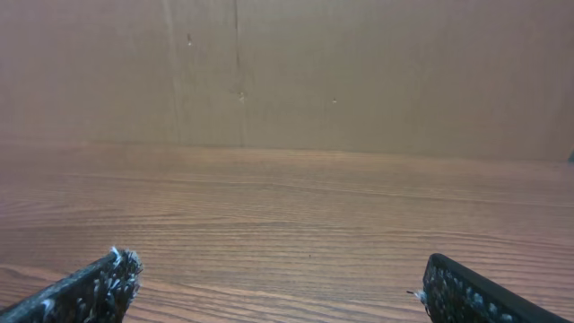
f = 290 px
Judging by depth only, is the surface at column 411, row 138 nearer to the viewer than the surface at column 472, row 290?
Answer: No.
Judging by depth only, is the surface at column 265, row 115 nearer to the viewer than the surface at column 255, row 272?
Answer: No.
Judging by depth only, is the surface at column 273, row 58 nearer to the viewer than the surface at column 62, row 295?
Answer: No.
